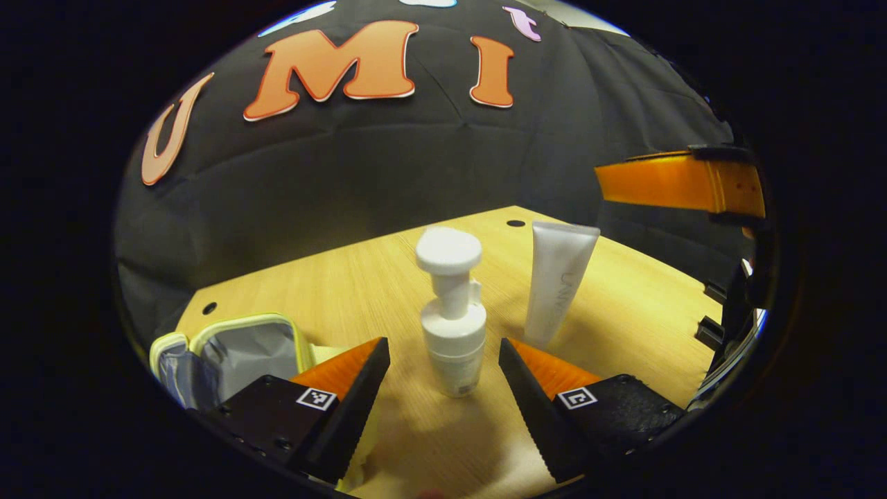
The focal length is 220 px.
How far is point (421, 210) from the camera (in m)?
0.55
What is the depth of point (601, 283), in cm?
31.8
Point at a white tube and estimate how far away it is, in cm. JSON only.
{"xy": [565, 241], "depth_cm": 15.6}
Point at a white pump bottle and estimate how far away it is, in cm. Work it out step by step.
Pixel: (457, 375)
Edge pixels: (421, 313), (483, 308)
Apparent size = √((483 − 421)² + (313 − 308)²) = 62 px
Actual size ≈ 3.9 cm
Depth = focal length × actual size / apparent size = 220 × 3.9 / 62 = 13.8 cm
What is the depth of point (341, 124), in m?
0.35
